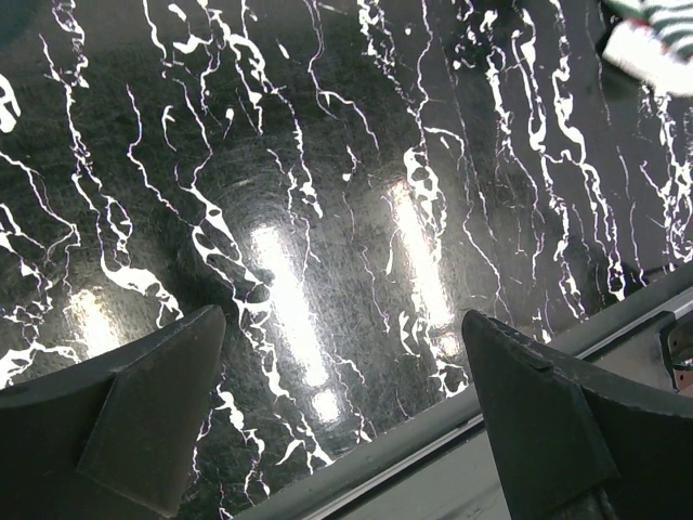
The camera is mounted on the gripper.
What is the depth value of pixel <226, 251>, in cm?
Around 27.9 centimeters.

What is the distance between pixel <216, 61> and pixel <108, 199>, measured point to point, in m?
Around 0.112 meters.

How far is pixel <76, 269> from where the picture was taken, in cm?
Around 24.7 centimeters.

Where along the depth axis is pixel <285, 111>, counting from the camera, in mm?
Around 290 millimeters.

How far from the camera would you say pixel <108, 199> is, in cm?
Around 25.2 centimeters.

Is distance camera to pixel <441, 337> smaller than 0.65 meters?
Yes.

